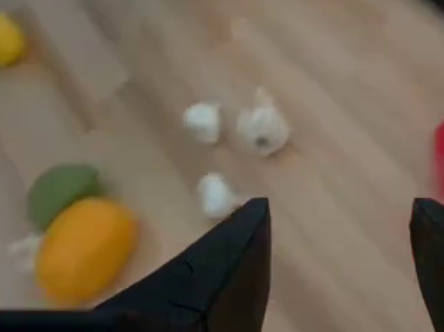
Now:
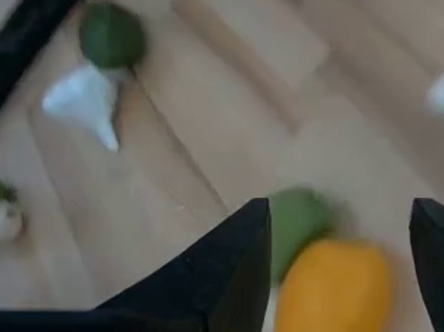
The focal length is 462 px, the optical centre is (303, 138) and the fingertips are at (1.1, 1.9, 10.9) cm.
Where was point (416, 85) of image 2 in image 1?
[179, 109]
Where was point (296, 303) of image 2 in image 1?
[56, 241]
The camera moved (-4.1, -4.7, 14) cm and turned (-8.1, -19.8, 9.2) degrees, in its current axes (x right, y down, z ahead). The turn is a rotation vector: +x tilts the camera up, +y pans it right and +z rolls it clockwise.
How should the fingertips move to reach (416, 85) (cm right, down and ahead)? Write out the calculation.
Same point in image 1: (179, 109)
Lens distortion: small
With the camera's turn undone = (179, 109) rotated by (8.1, 19.8, -9.2) degrees = (332, 51)
Parallax in x = 332 - 416 = -84 px
Pixels from centre = 332 - 303 = 29 px
Depth = (focal length × move right - pixels from centre × move ahead) / parallax = (462 × (-4.1) - 29 × 14) / (-84) = (-1894.2 - 406) / (-84) = -2300.2 / (-84) = 27.4 cm
Right of the camera = (x - centre x) × depth / focal length = (416 - 303) × 27.4 / 462 = 6.7 cm
Down from the camera = (y - centre y) × depth / focal length = (85 - 138) × 27.4 / 462 = -3.1 cm
From the fingertips = (right, down, depth) - fingertips = (6.7, -3.1, 27.4) - (1.1, 1.9, 10.9) = (5.6, -5.0, 16.5) cm
Between the fingers? no
